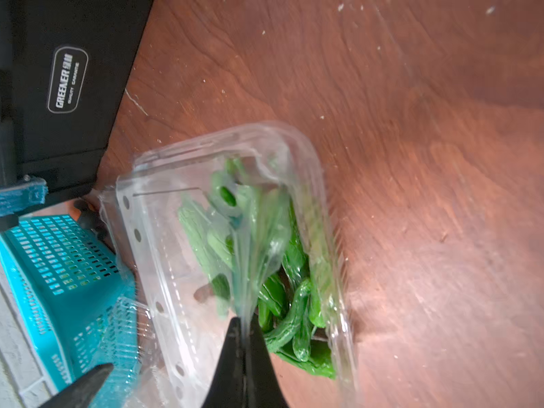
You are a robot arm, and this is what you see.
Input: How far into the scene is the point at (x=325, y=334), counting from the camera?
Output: Approximately 6.3 inches
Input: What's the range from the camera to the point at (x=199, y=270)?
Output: Approximately 8.7 inches
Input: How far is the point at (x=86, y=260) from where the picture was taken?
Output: Approximately 11.2 inches
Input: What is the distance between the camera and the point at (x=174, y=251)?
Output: Approximately 9.3 inches
